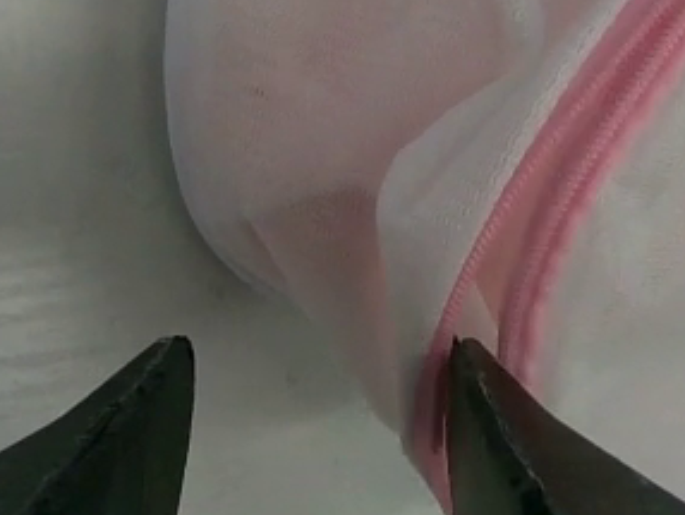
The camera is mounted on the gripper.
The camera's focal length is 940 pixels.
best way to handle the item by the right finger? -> Gently, avoid snagging or tearing it
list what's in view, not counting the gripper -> sheer fabric item, pink zipper-like edging, pale surface
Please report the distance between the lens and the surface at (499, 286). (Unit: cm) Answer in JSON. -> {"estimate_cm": 13.8}
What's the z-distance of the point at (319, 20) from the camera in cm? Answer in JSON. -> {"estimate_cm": 18.4}
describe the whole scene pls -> A sheer white and pinkish piece of fabric, possibly a mesh bag, lies on a pale, slightly shiny surface. It has pink zipper-like edging running down the right side. Two dark gripper fingers reach in from the bottom, the right one at the pink edging.
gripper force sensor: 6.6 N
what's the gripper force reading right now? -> The gripper force reads 6.6 N.
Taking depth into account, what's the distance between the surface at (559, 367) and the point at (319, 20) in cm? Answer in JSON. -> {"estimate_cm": 8.3}
